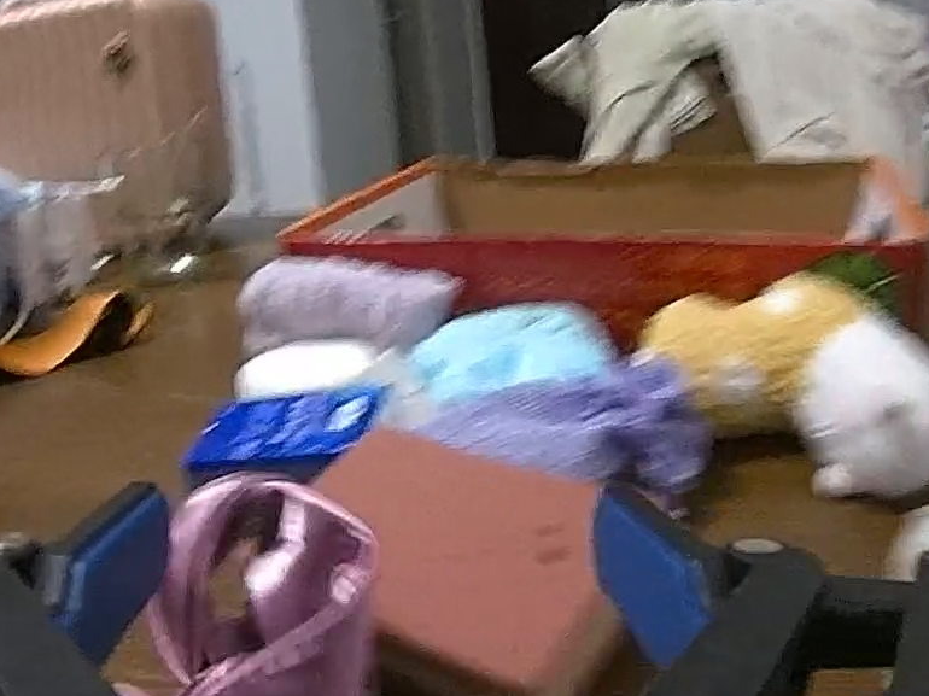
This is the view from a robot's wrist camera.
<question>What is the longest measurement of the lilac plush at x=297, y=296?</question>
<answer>Approximately 105 mm</answer>
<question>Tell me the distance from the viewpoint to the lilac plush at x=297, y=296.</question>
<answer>Approximately 423 mm</answer>
